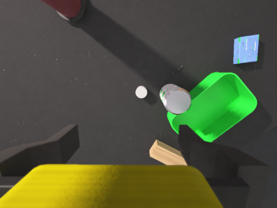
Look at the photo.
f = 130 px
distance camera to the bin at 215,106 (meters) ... 0.427
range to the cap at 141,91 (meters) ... 0.403
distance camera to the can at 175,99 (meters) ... 0.309
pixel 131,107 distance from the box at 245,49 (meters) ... 0.373
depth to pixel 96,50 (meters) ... 0.409
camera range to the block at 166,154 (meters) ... 0.444
